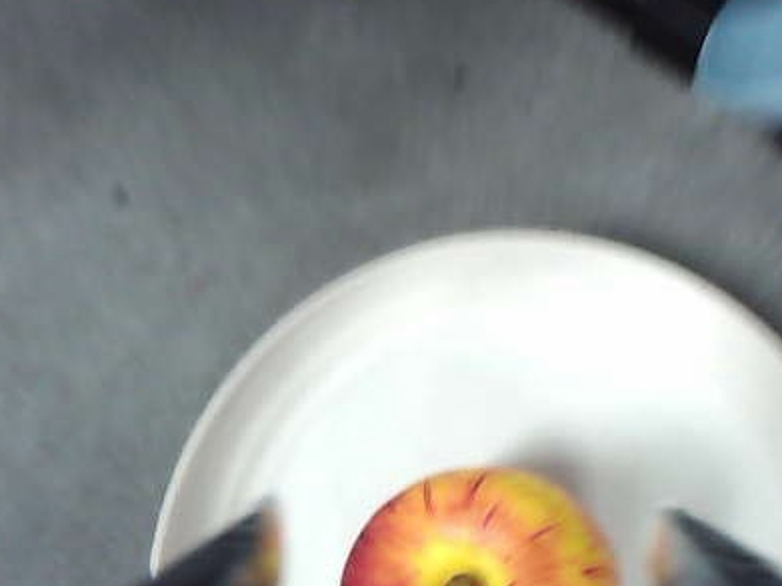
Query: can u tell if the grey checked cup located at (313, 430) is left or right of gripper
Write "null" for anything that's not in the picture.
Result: null
